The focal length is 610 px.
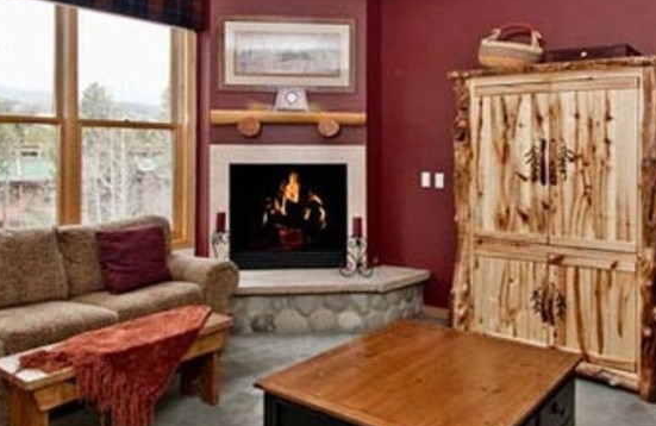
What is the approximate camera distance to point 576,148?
11.2 feet

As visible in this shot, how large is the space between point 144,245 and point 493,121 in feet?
7.72

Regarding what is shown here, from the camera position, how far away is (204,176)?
196 inches

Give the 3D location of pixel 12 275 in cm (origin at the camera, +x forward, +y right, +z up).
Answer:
(348, -173, -34)

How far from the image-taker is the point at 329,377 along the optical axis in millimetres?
2278

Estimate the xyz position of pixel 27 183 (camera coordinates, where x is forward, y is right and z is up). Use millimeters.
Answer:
(4256, -2021, 198)

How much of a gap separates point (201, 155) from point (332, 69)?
4.14 feet

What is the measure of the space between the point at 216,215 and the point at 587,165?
9.22 feet

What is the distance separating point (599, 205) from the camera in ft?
11.0

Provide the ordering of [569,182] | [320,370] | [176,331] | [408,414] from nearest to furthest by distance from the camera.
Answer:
[408,414] → [320,370] → [176,331] → [569,182]

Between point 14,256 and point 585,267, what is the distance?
10.5 ft

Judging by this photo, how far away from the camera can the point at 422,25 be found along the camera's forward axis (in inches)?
190

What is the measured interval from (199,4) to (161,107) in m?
0.89

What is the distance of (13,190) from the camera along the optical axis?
13.7 feet

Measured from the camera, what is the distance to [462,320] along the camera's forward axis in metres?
3.90

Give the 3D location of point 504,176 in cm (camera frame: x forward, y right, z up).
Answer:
(374, 110, 23)

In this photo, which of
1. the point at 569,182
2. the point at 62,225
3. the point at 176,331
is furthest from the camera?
the point at 62,225

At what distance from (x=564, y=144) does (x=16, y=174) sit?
3531mm

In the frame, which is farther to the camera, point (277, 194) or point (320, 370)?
point (277, 194)

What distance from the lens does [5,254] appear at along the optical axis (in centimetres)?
347

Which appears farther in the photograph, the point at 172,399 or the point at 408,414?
the point at 172,399

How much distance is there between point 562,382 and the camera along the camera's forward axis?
228 cm

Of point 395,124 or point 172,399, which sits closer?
point 172,399
